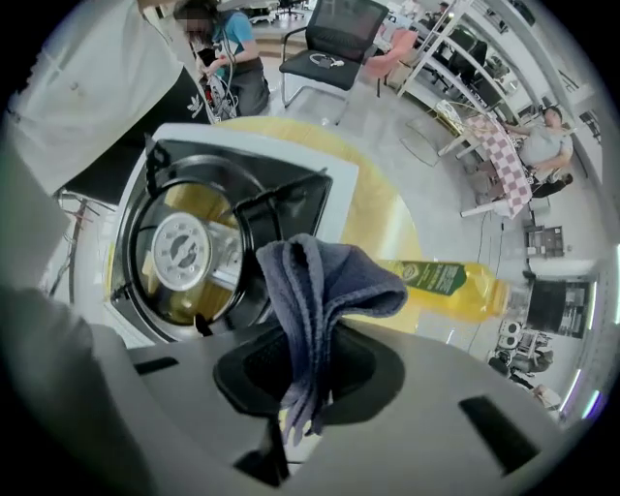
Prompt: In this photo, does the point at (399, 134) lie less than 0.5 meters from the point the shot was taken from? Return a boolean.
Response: False

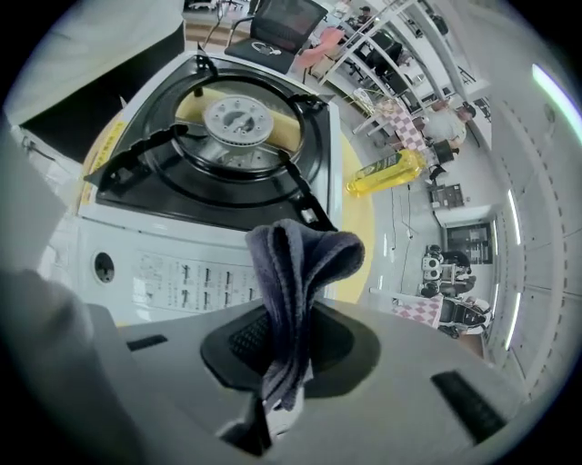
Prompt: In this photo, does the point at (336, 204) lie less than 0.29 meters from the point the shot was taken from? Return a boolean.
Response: True

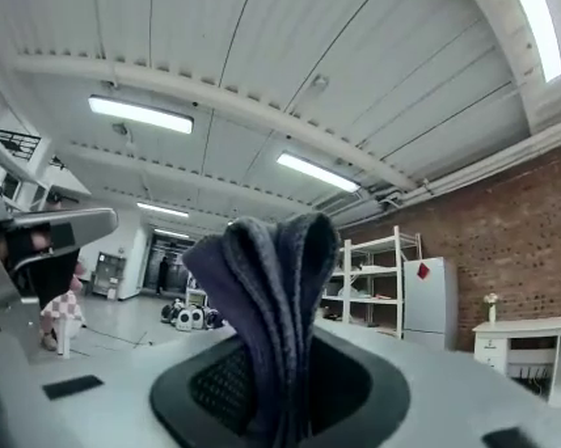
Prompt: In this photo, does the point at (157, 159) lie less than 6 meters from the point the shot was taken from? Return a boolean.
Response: True

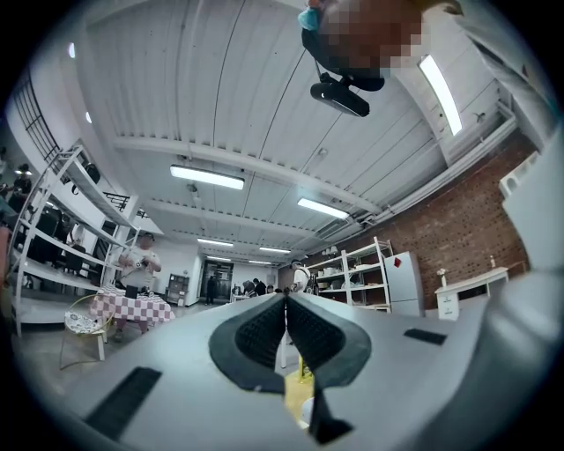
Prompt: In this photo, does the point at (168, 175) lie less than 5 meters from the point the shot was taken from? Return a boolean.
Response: True

